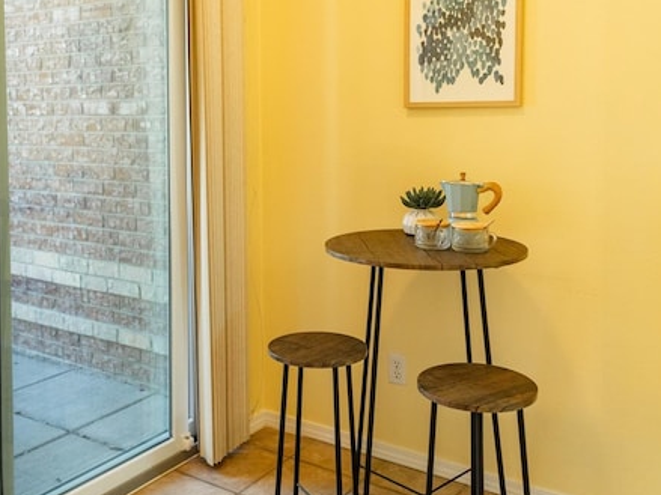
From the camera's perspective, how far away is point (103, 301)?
7.98 feet

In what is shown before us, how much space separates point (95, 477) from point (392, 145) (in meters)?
1.63

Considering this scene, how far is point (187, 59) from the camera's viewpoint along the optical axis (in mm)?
2613

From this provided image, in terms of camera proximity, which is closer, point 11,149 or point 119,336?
point 11,149

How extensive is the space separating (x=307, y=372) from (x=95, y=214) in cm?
116

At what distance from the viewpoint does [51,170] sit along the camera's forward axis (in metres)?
2.21

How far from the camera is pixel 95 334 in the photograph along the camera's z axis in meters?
2.41

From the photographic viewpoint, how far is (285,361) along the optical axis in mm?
2187

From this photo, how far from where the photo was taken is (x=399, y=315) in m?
2.77

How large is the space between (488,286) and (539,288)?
6.9 inches

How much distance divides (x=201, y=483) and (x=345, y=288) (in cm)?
95

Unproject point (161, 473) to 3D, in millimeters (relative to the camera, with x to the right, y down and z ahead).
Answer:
(-652, 875, 2682)

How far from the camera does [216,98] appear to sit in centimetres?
262

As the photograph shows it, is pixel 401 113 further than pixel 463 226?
Yes

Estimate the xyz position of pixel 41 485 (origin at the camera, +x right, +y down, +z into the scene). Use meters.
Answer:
(-0.95, 0.78, 2.24)

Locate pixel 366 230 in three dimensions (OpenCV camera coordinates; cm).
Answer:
(13, -6, 271)

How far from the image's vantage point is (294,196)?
117 inches

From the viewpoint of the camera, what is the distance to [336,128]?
9.33 feet

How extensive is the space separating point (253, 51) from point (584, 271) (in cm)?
157

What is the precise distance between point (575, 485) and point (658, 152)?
115 cm

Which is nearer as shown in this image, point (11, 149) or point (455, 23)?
point (11, 149)
